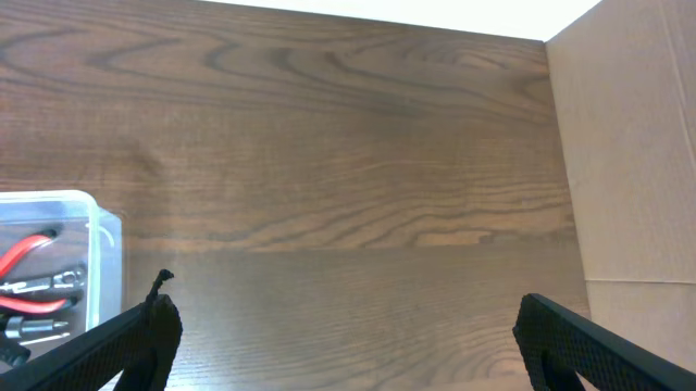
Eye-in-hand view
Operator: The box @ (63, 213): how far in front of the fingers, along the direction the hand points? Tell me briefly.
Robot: Estimated 26.2 centimeters.
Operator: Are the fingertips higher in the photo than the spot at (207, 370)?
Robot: Yes.
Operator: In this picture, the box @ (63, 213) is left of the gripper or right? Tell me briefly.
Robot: Pretty sure it's left.
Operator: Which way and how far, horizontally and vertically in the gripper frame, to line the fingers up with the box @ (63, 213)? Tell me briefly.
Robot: Go 30.7 centimeters to the left and 10.6 centimeters down.
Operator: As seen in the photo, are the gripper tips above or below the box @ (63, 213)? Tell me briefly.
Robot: The gripper tips appear below the box @ (63, 213) in the photo.
